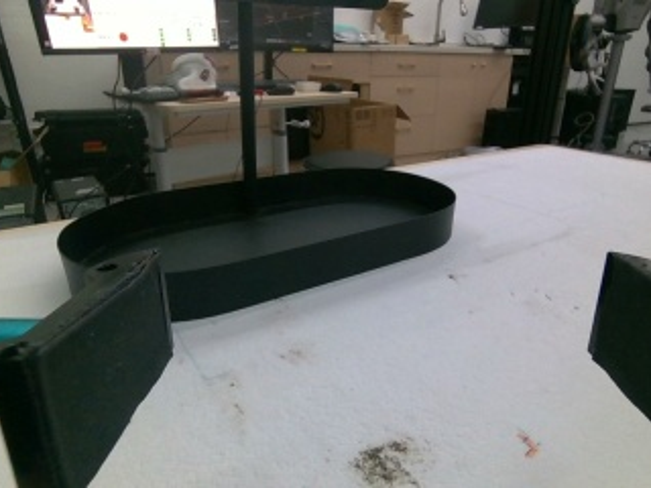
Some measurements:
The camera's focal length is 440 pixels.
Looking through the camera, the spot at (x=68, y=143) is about 2.29 m away.
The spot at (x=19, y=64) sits 2.41 m from the camera.
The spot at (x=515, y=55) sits 3.33 m from the camera.
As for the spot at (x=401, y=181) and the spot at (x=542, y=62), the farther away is the spot at (x=542, y=62).
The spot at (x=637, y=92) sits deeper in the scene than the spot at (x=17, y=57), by 1.62 m.
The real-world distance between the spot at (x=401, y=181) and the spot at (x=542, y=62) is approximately 1.33 m.
